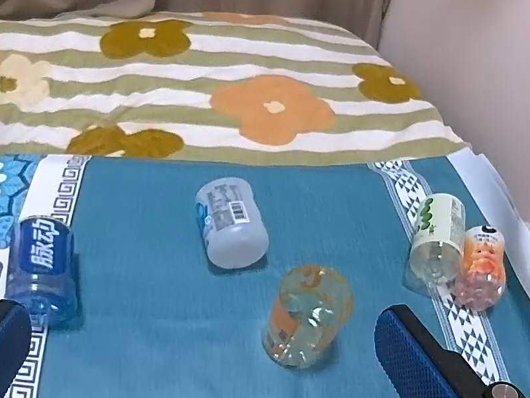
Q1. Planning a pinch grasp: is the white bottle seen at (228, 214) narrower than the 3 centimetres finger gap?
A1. no

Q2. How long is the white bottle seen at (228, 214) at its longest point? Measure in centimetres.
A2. 9.1 centimetres

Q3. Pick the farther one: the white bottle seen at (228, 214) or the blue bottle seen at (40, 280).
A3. the white bottle

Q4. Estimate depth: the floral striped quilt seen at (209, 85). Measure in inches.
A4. 39.2 inches

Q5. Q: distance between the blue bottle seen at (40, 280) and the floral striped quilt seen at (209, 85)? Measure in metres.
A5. 0.768 metres

